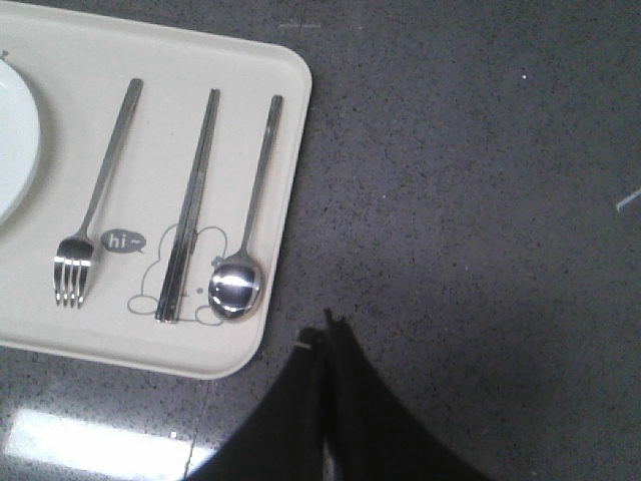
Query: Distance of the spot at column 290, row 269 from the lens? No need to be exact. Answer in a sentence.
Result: That's 36 cm.
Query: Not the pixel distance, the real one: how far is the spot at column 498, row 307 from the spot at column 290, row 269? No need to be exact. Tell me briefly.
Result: Looks like 15 cm.
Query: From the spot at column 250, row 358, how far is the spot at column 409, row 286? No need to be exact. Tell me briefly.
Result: approx 12 cm
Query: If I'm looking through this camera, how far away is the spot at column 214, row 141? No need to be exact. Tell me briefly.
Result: Around 38 cm.
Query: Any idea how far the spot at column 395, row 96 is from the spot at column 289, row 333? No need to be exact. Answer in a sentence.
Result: The distance is about 21 cm.
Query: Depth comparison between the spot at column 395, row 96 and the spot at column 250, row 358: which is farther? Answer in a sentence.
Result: The spot at column 395, row 96 sits farther back.
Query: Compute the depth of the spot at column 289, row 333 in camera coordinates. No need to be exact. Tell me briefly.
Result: About 34 cm from the camera.
